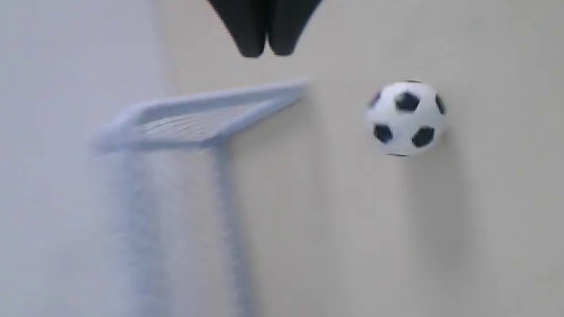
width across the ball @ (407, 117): 4 cm
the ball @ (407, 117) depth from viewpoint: 24 cm
